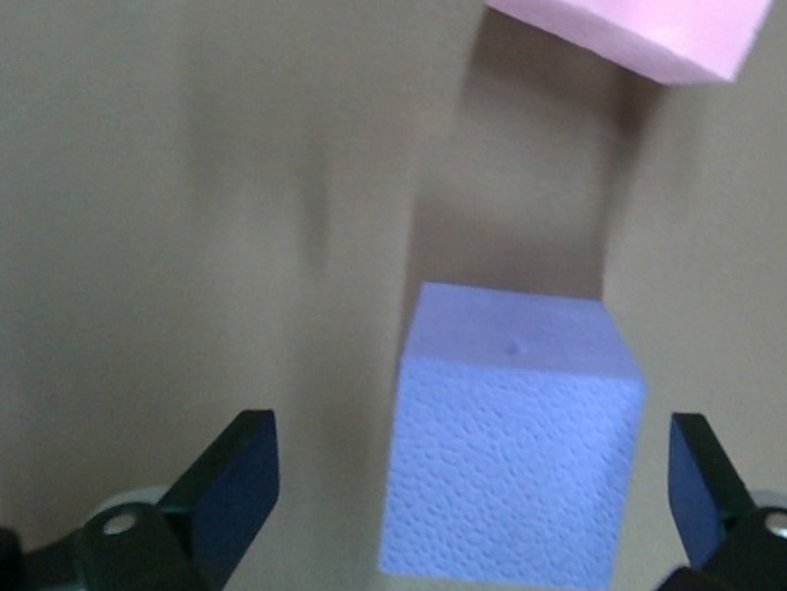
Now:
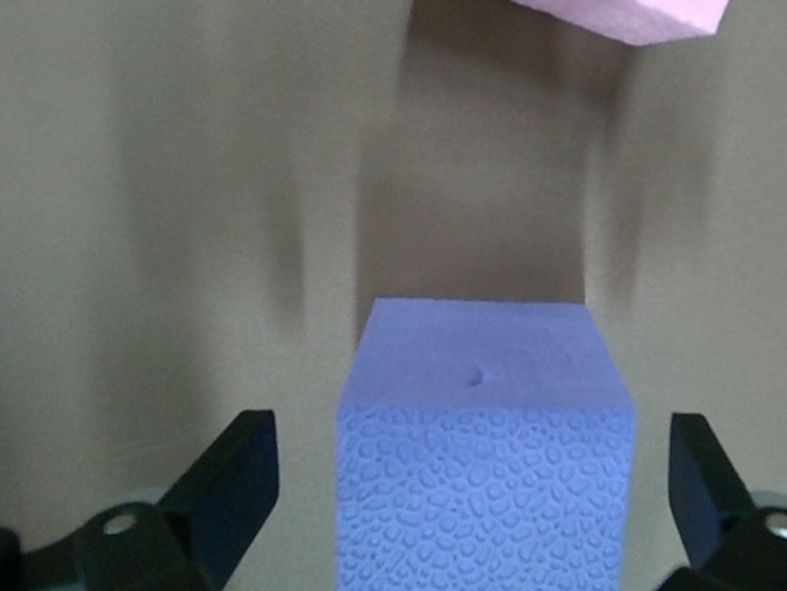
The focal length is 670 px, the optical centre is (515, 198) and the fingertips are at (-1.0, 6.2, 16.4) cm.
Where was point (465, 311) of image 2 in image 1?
[502, 298]
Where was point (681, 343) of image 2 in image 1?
[683, 343]
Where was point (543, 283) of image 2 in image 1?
[567, 281]
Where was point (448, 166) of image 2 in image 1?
[495, 173]
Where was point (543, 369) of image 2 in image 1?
[568, 346]
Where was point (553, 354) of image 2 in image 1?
[576, 336]
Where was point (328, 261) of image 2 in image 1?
[384, 247]
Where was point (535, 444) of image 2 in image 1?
[560, 404]
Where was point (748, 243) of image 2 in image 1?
[747, 260]
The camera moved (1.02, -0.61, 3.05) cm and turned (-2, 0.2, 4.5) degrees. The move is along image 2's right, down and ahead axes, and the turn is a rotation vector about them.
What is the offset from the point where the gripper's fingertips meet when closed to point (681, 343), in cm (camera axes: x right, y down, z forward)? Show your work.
Same point in image 1: (683, 343)
Lens distortion: small
Without the rotation = (683, 343) rotated by (2, -0.2, -4.5) degrees = (689, 305)
Parallax in y = 305 − 343 = -38 px
Pixels from centre = 305 − 198 = 107 px
Depth = (focal length × move down − pixels from centre × move ahead) ÷ parallax = (670 × (-0.61) − 107 × 3.05) ÷ (-38) = (-408.7 − 326.35) ÷ (-38) = -735.05 ÷ (-38) = 19.3 cm
Right of the camera = (x − centre x) × depth ÷ focal length = (681 − 515) × 19.3 ÷ 670 = 4.8 cm
Down from the camera = (y − centre y) × depth ÷ focal length = (343 − 198) × 19.3 ÷ 670 = 4.2 cm
From the fingertips = (right, down, depth) − fingertips = (4.8, 4.2, 19.3) − (-1.0, 6.2, 16.4) = (5.8, -2.0, 2.9) cm
Would the fingertips close on that exact spot? no
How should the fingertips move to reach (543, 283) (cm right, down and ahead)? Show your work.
Same point in image 1: (567, 281)
Lens distortion: small
Without the rotation = (567, 281) rotated by (2, -0.2, -4.5) degrees = (570, 253)
Parallax in y = 253 − 283 = -30 px
Pixels from centre = 253 − 198 = 55 px
Depth = (focal length × move down − pixels from centre × move ahead) ÷ parallax = (670 × (-0.61) − 55 × 3.05) ÷ (-30) = (-408.7 − 167.75) ÷ (-30) = -576.45 ÷ (-30) = 19.2 cm
Right of the camera = (x − centre x) × depth ÷ focal length = (543 − 515) × 19.2 ÷ 670 = 0.8 cm
Down from the camera = (y − centre y) × depth ÷ focal length = (283 − 198) × 19.2 ÷ 670 = 2.4 cm
From the fingertips = (right, down, depth) − fingertips = (0.8, 2.4, 19.2) − (-1.0, 6.2, 16.4) = (1.8, -3.8, 2.8) cm
Would the fingertips close on that exact spot? no
